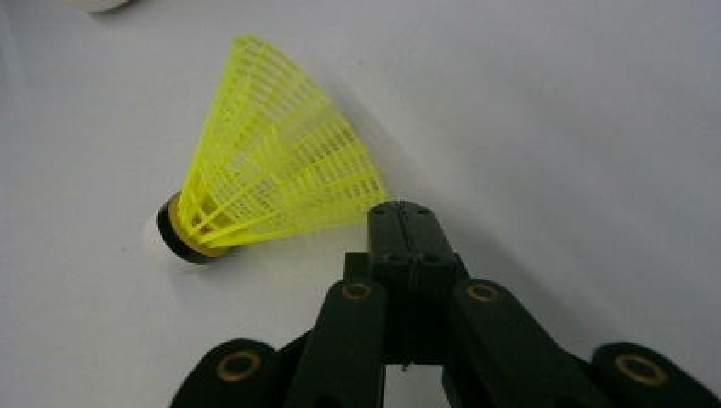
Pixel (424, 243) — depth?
8.0 cm

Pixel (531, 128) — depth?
12.8 cm

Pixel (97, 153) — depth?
17.5 cm

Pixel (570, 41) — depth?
13.5 cm

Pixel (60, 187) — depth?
17.3 cm

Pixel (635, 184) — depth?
11.3 cm

